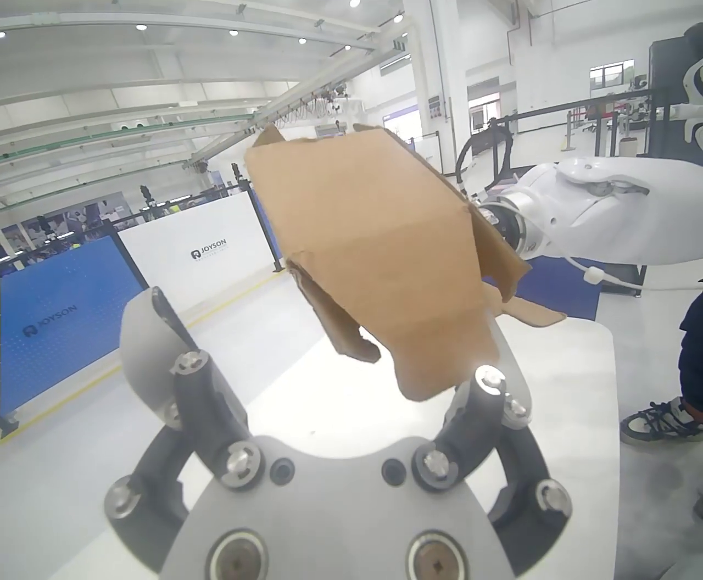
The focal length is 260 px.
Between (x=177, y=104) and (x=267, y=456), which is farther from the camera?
(x=177, y=104)

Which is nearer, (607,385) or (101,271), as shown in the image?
(607,385)

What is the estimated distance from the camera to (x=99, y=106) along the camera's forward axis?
417.4 centimetres

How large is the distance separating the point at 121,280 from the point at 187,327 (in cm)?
75.9

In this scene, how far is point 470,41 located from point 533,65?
150.9 centimetres

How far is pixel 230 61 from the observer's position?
4904 millimetres

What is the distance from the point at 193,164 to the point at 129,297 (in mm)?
4596

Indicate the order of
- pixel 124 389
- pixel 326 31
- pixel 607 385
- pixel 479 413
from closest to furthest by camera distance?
pixel 479 413
pixel 607 385
pixel 124 389
pixel 326 31

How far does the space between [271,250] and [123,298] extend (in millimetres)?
1693

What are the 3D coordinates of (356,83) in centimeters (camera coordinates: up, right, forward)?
(507.5, 36.1, 627.6)

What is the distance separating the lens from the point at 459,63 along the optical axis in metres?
4.672

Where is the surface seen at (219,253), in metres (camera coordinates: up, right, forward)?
(0.428, -1.428, 3.056)

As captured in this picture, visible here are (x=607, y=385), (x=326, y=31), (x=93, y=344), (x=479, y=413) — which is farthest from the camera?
(x=326, y=31)

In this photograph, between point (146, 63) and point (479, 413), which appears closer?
point (479, 413)

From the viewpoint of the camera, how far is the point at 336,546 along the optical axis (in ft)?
0.154

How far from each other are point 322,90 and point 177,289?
5.837 meters

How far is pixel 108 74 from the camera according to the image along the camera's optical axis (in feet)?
12.383

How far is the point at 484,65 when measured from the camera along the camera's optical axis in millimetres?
5676

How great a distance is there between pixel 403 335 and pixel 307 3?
6.641m

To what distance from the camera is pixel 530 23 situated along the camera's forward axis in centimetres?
484.1

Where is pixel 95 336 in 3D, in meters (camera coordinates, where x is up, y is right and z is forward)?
(-0.435, -2.297, 2.340)

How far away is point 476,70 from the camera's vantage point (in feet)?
18.987

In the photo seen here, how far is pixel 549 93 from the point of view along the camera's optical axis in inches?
204.97
